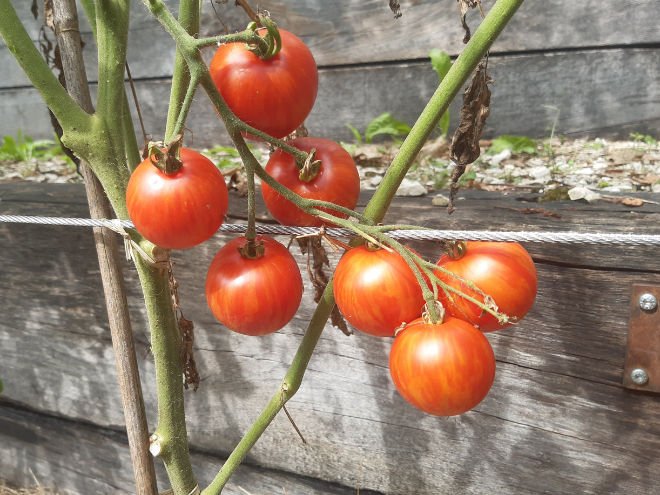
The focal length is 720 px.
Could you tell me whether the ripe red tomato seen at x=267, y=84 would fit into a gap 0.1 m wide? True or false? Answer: true
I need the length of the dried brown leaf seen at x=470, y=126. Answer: Best guess, 0.072 m.
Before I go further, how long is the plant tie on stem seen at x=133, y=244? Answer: Maybe 0.039 m.
